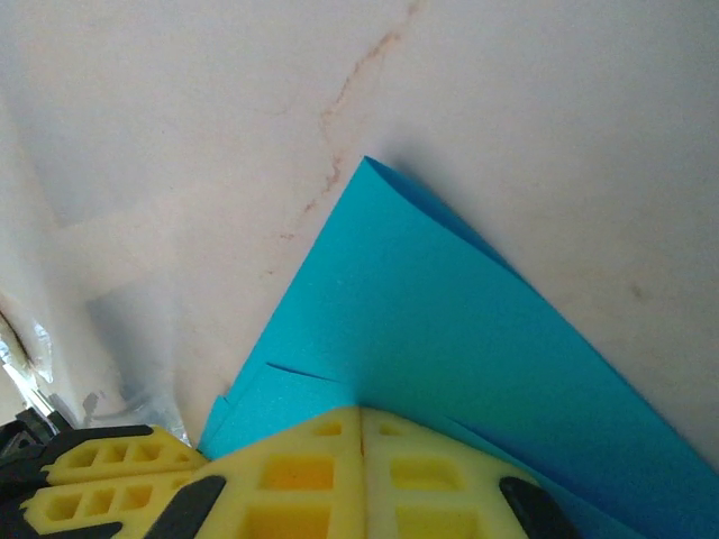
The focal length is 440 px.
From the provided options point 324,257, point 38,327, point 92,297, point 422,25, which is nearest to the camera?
point 422,25

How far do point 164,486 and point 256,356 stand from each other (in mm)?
93

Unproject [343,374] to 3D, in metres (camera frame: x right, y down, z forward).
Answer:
(-0.003, 0.021, 0.089)

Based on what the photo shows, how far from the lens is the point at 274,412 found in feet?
0.384

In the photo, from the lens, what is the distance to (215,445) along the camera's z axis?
16.5 cm

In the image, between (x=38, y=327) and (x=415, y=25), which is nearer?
(x=415, y=25)

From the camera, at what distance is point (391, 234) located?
0.066 metres

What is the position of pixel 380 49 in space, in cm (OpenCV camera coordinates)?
(0.3, -2.7, 5.5)

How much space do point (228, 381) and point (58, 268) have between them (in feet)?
0.408

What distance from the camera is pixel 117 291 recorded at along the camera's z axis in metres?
0.162

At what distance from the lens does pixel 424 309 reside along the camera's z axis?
6.9cm

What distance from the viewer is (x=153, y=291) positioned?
0.456ft

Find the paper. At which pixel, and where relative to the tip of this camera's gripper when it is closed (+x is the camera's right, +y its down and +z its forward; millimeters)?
(427, 314), offset (10, -27, -25)

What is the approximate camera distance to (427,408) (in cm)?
7.8

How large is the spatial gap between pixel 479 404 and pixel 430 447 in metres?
0.011

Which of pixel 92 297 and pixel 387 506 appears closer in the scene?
pixel 387 506

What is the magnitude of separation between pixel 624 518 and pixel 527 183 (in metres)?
0.051

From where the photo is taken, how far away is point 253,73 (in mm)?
70
